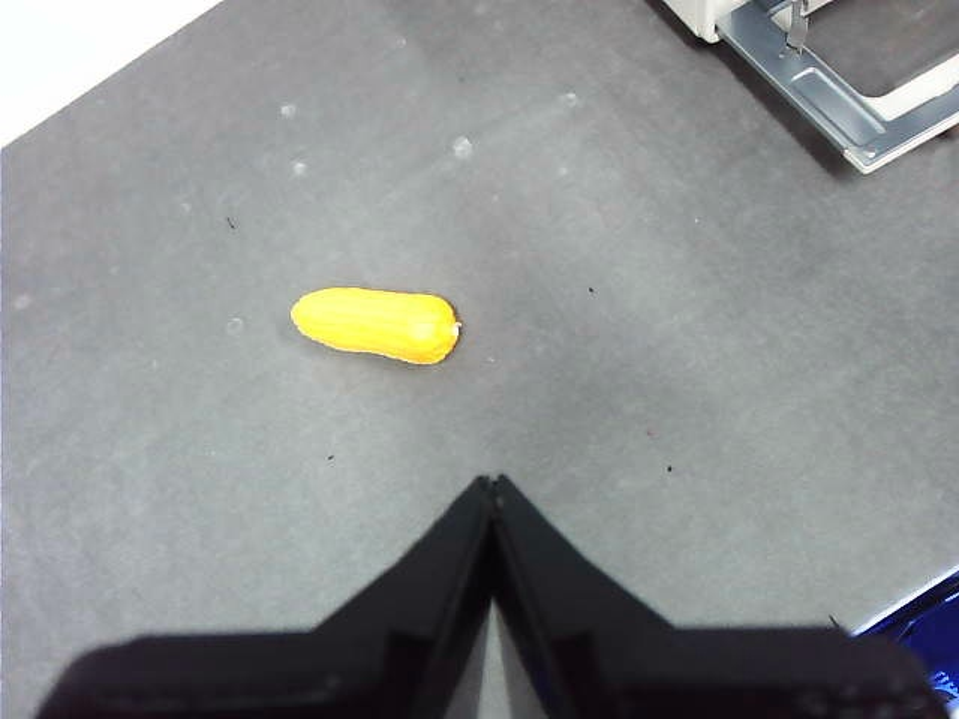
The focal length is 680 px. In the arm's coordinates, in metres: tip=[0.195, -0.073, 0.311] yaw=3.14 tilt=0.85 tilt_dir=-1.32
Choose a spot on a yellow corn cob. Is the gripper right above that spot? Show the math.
Yellow corn cob: at (400, 325)
Going straight down, the gripper lands at: (644, 642)
Error right in the picture ~ -0.135 m
Error up in the picture ~ 0.197 m
Picture right, in the arm's axes = (cos(yaw), sin(yaw)) = (cos(3.14), sin(3.14)) = (-1.000, 0.002)
Picture up, in the arm's axes = (-sin(yaw), cos(yaw)) = (-0.002, -1.000)
Move = error right * picture right + error up * picture up = -0.135 * (-1.000, 0.002) + 0.197 * (-0.002, -1.000) = (0.135, -0.197) m
New position = tip + move = (0.195, -0.073) + (0.135, -0.197) = (0.330, -0.270) m
Length of the move = sqrt(0.135**2 + (-0.197)**2) = 0.239 m
Lined up (within 0.02 m)? 0.239 >= 0.02, so no
